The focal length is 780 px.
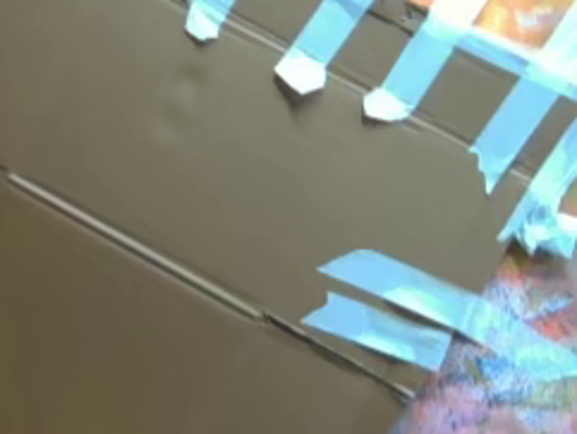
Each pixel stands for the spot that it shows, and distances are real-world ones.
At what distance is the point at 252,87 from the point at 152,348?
359 millimetres

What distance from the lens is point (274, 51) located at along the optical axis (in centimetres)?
98.0

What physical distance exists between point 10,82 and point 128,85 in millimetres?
157

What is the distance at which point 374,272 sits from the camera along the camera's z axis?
0.999 metres

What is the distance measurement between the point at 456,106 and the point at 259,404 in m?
0.441

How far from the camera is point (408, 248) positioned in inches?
39.24

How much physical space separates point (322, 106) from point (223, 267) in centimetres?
23.3

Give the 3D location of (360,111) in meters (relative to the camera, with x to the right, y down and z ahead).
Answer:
(0.082, -0.127, 0.985)

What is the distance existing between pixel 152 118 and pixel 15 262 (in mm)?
265

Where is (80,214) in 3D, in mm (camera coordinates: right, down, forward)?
(-273, -4, 994)

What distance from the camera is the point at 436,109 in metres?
0.984

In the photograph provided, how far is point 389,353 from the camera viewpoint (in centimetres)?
100.6

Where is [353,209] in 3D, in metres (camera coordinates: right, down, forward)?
(0.075, -0.008, 0.994)

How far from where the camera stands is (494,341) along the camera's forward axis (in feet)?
3.322

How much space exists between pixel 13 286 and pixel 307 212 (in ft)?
1.320

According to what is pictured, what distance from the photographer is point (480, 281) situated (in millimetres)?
999

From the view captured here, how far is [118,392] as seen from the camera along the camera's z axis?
101.3cm

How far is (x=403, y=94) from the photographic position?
0.983 metres
